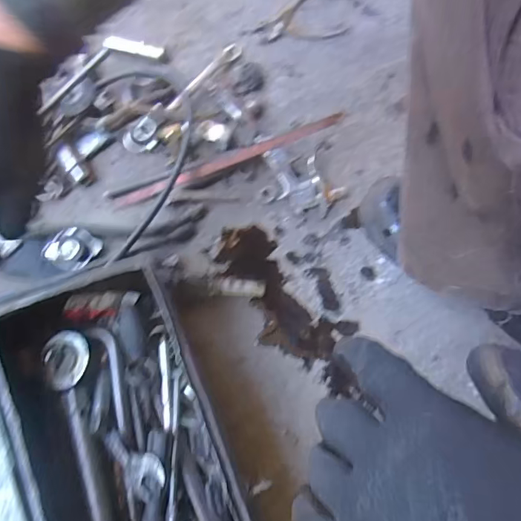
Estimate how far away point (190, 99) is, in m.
0.597
